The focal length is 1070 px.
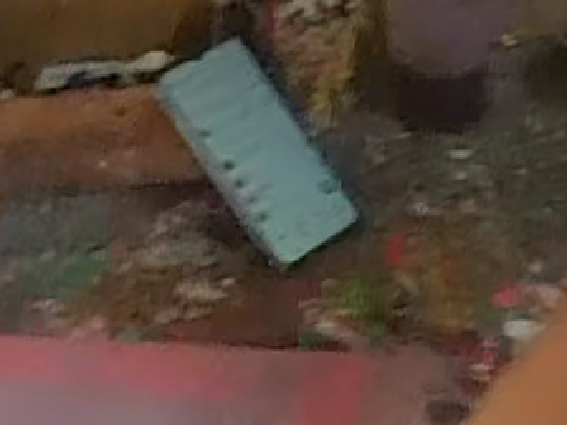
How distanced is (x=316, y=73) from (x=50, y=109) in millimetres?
208

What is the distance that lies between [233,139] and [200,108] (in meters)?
0.031

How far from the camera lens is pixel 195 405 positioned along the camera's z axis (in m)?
0.587

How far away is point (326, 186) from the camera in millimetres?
743

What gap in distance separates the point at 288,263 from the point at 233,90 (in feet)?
0.412

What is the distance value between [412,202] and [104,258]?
21.9 centimetres

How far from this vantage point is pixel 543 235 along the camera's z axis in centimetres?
73.7

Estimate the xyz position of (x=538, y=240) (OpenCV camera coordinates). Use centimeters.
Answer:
(17.0, 1.9, 73.4)

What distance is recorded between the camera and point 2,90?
82.1cm

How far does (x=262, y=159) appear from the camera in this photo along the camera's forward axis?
73.0 cm

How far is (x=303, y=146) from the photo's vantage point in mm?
757

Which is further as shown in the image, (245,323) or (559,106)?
(559,106)

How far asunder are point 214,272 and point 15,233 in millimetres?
153

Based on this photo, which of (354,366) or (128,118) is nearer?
(354,366)

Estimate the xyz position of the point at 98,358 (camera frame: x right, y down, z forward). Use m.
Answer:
(-0.101, 0.079, 0.577)

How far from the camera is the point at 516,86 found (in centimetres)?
86.3

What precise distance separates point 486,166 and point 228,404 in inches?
11.98

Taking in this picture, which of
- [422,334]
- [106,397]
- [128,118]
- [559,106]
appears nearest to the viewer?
[106,397]

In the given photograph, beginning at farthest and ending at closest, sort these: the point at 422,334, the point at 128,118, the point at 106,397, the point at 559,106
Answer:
the point at 559,106 > the point at 128,118 > the point at 422,334 > the point at 106,397

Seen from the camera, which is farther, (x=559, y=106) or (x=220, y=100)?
(x=559, y=106)

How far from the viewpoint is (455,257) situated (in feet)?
2.380

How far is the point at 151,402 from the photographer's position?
0.584 metres

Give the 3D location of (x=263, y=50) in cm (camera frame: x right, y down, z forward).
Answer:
(-1.5, -11.6, 78.2)
